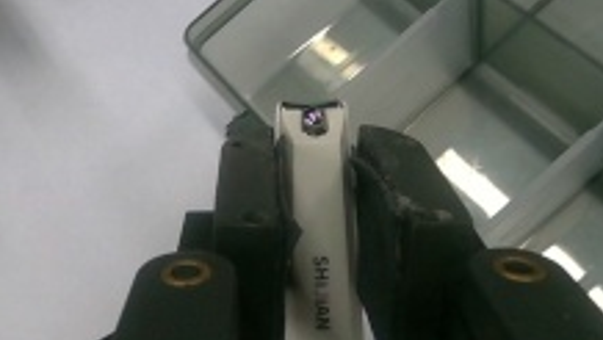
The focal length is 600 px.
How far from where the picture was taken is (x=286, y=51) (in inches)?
7.96

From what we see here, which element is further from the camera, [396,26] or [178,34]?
[178,34]

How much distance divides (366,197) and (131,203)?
0.129 metres

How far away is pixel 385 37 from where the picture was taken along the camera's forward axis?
200 mm

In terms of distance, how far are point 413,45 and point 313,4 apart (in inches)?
2.00

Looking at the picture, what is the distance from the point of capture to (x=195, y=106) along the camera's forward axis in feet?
0.702

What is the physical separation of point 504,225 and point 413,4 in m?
0.091

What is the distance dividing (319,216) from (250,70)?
0.103m

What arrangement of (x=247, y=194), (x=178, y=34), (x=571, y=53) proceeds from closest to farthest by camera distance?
1. (x=247, y=194)
2. (x=571, y=53)
3. (x=178, y=34)

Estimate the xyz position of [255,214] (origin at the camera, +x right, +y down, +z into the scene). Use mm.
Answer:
(-6, 6, 82)

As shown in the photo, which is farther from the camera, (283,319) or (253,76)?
(253,76)

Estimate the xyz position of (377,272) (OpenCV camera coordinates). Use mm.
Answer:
(11, 15, 90)

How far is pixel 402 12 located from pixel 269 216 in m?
0.139

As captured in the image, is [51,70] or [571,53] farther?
[51,70]

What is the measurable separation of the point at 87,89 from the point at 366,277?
17.2 cm

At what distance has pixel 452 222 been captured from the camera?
0.080 m

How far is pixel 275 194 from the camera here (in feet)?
0.288

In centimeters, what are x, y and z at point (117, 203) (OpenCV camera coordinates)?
(-6.5, 1.2, 20.8)

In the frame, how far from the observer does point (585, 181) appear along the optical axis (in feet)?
0.535

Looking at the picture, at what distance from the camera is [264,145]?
10.6cm

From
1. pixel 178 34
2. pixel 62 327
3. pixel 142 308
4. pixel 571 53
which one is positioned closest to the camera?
pixel 142 308

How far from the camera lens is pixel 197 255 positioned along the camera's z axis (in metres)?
0.077

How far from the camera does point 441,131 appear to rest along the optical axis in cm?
18.4
